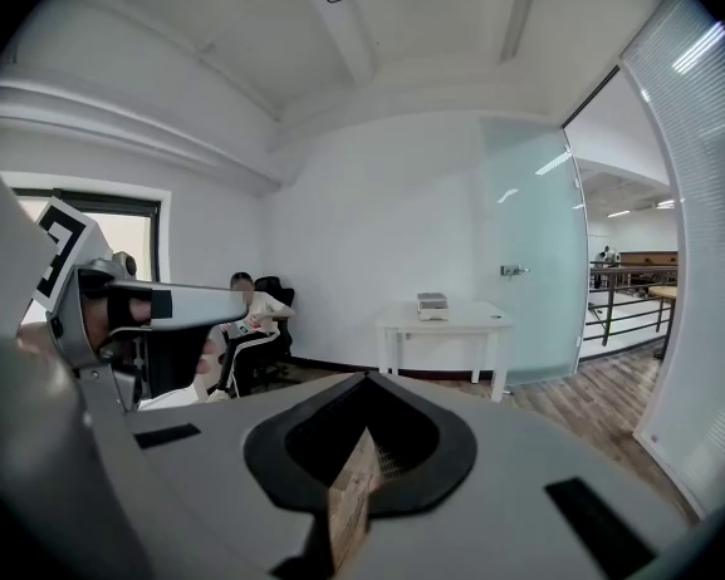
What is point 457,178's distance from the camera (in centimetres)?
130.7

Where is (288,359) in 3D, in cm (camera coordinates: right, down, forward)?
(-87.5, 82.7, 210.9)

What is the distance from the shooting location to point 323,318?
6.182 feet

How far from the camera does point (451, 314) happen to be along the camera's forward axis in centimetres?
112.0

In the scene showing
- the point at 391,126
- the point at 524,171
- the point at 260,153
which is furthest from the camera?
the point at 260,153

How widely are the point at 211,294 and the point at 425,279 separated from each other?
1.550m

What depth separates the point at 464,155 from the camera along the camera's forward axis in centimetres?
124.8

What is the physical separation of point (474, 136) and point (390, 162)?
2.557 feet

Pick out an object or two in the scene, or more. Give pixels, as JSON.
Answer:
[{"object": "box", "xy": [432, 305]}]

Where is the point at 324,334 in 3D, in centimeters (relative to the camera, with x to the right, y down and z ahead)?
(-38.7, 45.9, 191.2)

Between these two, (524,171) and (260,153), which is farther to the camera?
(260,153)

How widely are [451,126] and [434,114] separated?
0.198m

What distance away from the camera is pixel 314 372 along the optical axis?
1.929 metres

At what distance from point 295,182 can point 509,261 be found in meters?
2.121

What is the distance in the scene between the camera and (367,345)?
5.863 ft

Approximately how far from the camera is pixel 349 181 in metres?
1.581

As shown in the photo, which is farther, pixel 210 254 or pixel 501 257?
pixel 210 254

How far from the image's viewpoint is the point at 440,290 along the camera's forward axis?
4.947 ft
